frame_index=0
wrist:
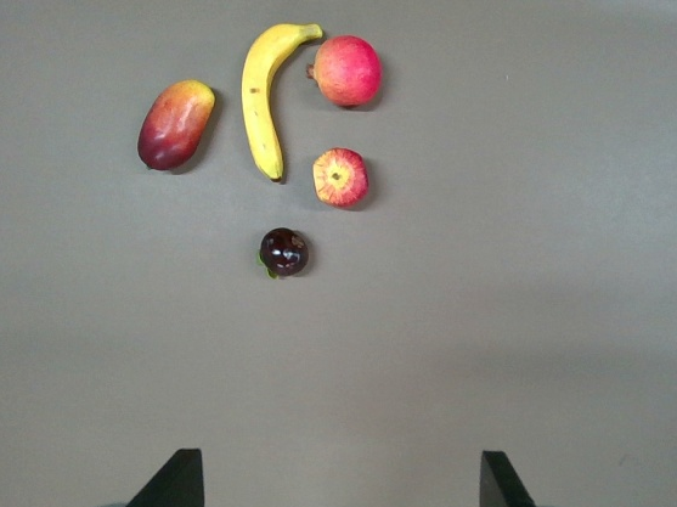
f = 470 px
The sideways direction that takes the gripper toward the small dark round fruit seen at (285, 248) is left.
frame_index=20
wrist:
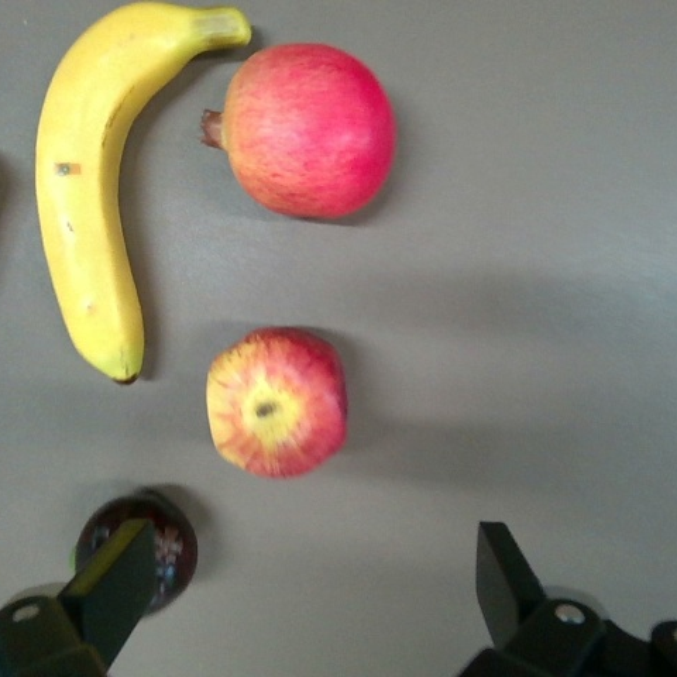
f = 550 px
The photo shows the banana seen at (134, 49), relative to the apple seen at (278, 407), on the left.
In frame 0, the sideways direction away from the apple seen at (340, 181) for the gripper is right.
